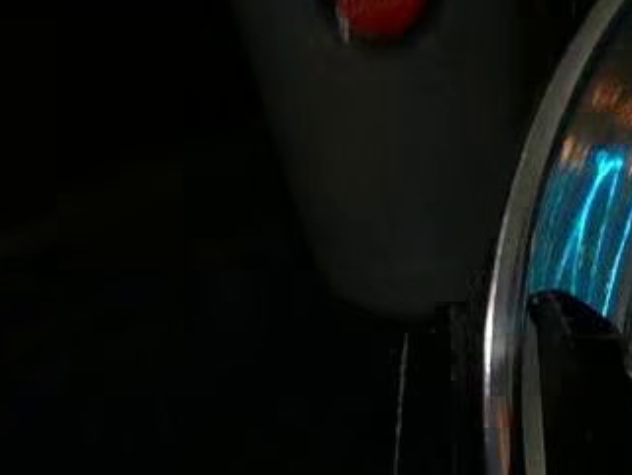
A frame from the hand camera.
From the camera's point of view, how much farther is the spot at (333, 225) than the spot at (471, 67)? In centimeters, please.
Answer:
5.5 centimetres
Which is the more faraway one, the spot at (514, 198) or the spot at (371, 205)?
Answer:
The spot at (371, 205)
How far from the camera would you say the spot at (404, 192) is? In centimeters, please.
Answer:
35.7 centimetres
